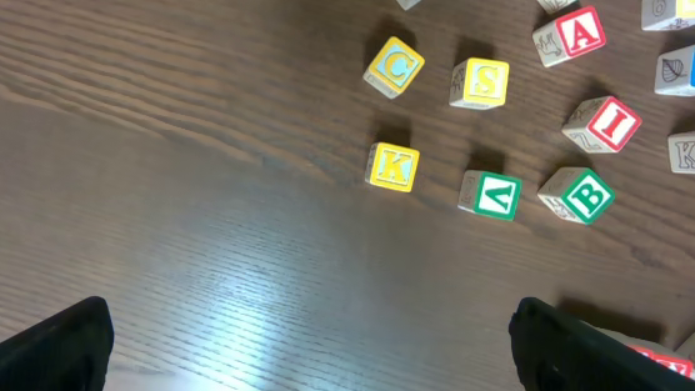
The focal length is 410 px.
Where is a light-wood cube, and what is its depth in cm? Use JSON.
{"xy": [603, 123], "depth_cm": 28.4}
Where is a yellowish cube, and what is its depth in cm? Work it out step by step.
Pixel: (393, 164)
Edge pixels: (367, 161), (415, 172)
Span in pixels = √((415 - 367)² + (172 - 161)²) = 49 px
True span ≈ 3.4 cm
Distance from the camera = focal length · true span / span in pixels = 410 · 3.4 / 49 = 28.4 cm
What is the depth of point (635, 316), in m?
0.321
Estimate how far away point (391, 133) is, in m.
0.314
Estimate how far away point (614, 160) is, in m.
0.315
